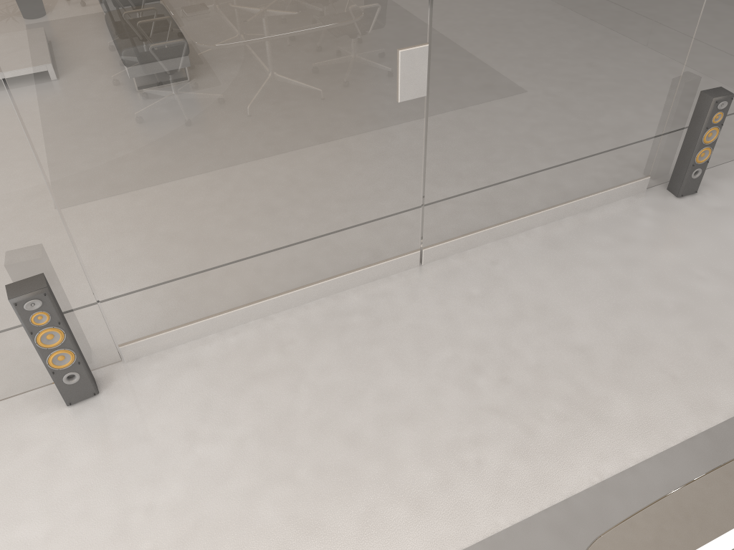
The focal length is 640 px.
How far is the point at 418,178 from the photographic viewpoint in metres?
3.34

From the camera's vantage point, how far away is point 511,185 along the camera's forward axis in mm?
3672

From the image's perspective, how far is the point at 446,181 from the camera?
11.3ft

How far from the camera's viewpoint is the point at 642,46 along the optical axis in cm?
345

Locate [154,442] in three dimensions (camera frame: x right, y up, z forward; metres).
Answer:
(-0.96, -0.76, 2.88)

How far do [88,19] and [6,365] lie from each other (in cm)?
167

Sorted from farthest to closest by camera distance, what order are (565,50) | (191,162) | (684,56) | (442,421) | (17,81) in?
(684,56) > (565,50) > (442,421) > (191,162) > (17,81)

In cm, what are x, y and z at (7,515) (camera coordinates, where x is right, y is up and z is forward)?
(-149, -100, 263)

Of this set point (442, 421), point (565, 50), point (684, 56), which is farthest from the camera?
point (684, 56)

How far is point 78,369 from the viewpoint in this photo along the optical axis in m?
2.93

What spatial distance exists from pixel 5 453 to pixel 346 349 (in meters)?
1.63

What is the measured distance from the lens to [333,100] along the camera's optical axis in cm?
284

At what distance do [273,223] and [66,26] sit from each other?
4.05 feet

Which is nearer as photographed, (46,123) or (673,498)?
(673,498)

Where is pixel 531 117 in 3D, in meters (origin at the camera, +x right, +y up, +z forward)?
(0.88, 0.85, 3.42)

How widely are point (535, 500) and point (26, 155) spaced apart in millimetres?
2442

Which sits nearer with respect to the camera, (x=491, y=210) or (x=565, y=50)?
(x=565, y=50)

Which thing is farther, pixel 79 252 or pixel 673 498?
pixel 79 252

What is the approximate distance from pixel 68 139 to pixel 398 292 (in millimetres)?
1849

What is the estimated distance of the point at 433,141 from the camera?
3.23 m

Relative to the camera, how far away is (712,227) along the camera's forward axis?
395cm

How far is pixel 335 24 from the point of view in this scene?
8.63ft

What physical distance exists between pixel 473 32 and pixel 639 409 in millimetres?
1911
